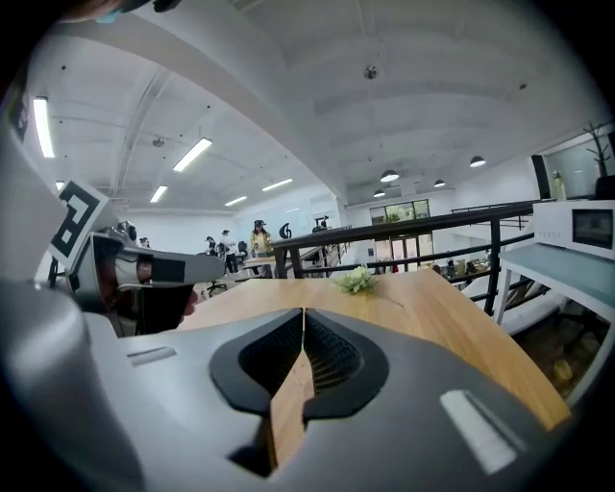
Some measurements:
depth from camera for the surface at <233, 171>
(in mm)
4622 mm
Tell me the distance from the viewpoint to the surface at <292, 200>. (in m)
5.976 m
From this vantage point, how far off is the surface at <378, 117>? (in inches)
112.4 in
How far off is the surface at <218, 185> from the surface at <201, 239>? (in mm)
2454 mm
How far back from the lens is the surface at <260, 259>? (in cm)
218.9 cm
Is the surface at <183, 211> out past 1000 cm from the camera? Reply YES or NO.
NO
